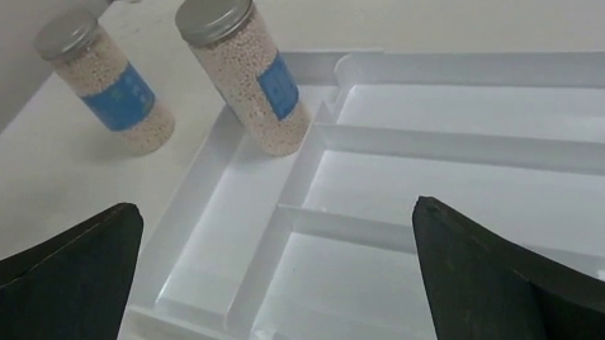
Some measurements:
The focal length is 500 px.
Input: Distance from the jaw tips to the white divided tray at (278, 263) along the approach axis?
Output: 3.7 inches.
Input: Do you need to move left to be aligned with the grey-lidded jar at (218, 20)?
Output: Yes.
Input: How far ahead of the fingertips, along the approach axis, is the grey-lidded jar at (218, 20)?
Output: 8.2 inches.
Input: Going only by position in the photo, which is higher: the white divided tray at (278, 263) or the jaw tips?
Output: The jaw tips.
